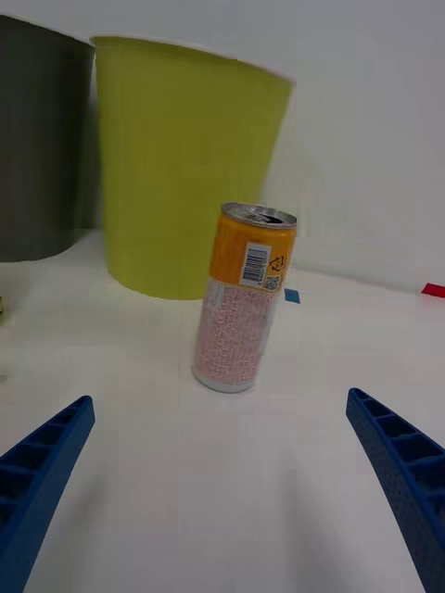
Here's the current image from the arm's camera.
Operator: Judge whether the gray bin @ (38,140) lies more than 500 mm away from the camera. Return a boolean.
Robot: false
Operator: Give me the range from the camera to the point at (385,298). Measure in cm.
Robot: 51.0 cm
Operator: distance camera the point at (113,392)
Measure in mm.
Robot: 256 mm
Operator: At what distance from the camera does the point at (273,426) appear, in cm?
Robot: 25.3 cm
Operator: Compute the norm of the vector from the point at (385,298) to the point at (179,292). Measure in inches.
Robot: 11.8 in
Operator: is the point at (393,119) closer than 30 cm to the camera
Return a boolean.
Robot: false
